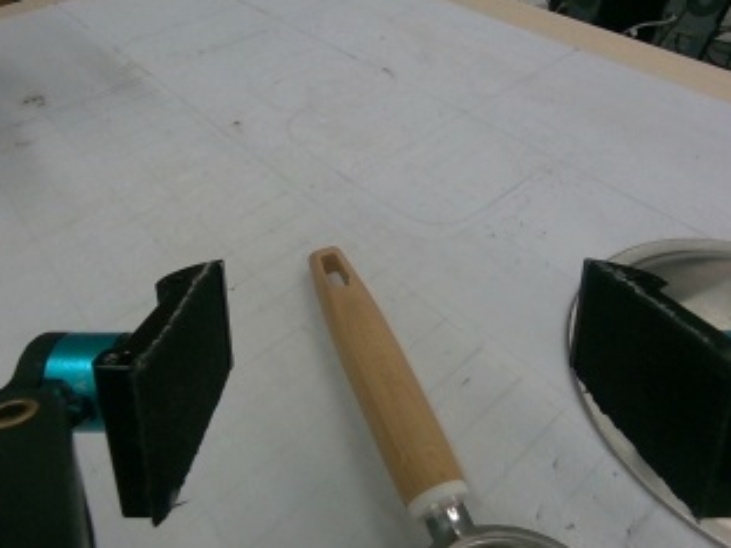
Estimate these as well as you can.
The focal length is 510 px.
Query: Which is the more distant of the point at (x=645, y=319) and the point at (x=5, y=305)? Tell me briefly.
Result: The point at (x=5, y=305) is the more distant one.
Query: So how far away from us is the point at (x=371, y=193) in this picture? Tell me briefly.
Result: The point at (x=371, y=193) sits about 27.9 cm away.
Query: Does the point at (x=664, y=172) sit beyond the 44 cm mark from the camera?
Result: No.
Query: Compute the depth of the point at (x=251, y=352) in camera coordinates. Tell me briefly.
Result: The depth is 21.2 cm.
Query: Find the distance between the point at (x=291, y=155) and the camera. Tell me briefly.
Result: Depth: 30.3 cm.
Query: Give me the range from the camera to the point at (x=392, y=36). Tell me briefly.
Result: Estimated at 40.9 cm.
